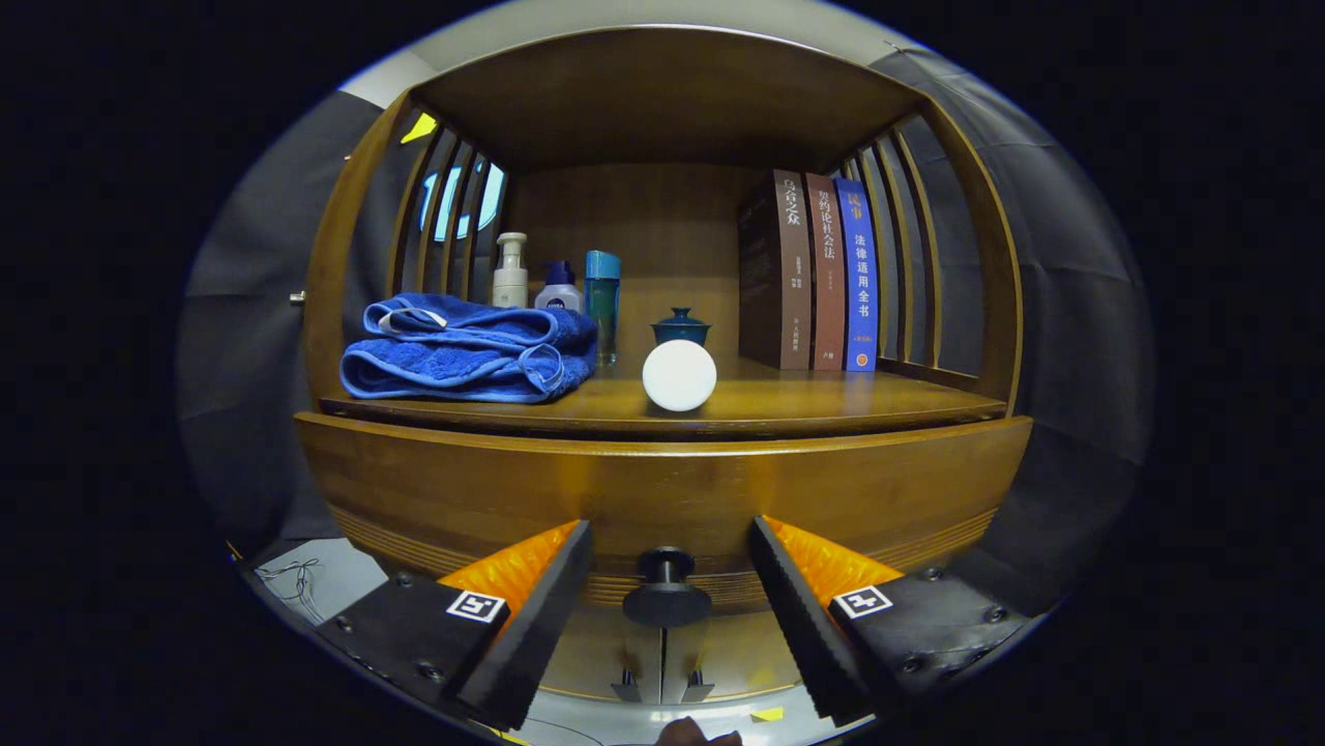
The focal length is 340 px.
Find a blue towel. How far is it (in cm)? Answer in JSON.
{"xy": [452, 348], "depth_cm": 17.8}
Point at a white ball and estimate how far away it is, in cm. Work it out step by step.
Pixel: (678, 364)
Edges: (642, 375), (715, 375)
Size in the image = 715 − 642 = 73 px
Actual size ≈ 3.5 cm
Depth = focal length × actual size / size in the image = 340 × 3.5 / 73 = 16.3 cm
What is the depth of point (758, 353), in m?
0.412
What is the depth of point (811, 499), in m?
0.136
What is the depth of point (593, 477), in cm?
13.1
